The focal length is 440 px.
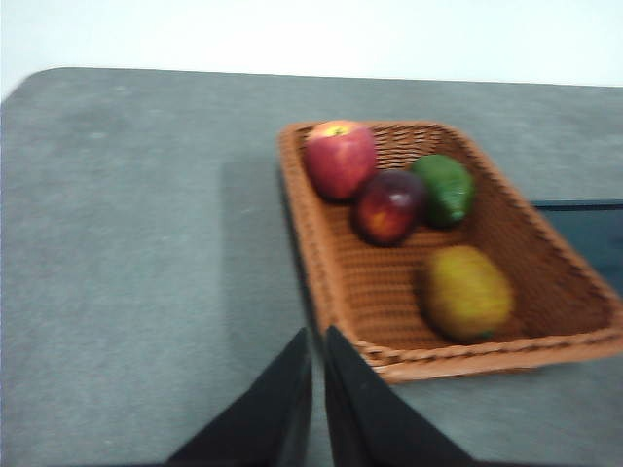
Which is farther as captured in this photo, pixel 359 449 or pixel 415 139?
pixel 415 139

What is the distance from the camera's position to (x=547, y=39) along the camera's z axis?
0.743 meters

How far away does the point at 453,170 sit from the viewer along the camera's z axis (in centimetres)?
39.4

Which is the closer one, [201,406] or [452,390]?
[201,406]

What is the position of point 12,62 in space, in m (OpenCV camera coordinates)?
(-0.435, -0.243, 0.626)

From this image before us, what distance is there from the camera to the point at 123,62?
65.8 cm

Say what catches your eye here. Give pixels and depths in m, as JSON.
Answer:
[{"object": "golden fruit", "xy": [466, 294], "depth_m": 0.291}]

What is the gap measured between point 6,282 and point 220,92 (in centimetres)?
39.9

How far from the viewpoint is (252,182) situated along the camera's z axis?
1.524 feet

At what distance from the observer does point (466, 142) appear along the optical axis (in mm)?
443

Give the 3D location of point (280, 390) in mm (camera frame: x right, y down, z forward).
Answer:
(-8, 31, 88)

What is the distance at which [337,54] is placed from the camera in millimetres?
704

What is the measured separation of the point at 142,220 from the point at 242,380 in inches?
7.58

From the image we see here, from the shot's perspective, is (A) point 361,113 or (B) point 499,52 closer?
(A) point 361,113

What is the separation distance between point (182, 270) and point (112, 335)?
0.239 ft

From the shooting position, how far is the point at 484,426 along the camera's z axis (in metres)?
0.275

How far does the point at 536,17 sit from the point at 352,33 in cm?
30.3

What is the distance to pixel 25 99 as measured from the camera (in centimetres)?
56.6
